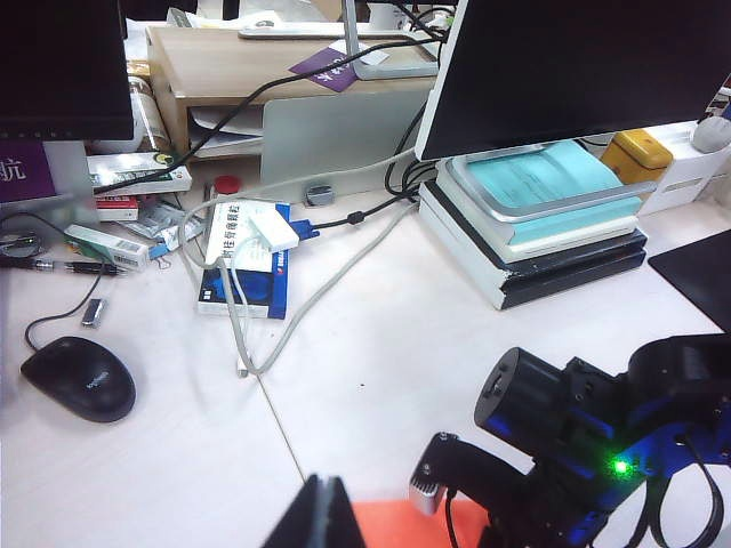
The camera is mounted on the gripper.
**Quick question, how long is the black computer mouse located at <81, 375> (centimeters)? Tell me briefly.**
My estimate is 10.4 cm.

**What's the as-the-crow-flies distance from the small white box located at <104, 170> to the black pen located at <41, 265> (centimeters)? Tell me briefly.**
They're about 13.3 cm apart.

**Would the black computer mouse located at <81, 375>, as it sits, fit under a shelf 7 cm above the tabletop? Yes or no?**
yes

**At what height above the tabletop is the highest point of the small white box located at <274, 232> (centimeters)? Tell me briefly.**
Its top is 3.6 cm up.

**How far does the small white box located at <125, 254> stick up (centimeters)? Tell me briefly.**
It stands 2.6 cm high.

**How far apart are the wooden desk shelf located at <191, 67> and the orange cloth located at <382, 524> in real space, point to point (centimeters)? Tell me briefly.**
60.5 cm or so.

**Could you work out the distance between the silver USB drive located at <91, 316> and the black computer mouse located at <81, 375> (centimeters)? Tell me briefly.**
~9.6 cm

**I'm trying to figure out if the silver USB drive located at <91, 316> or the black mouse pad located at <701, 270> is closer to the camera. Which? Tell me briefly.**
The closer one is the silver USB drive.

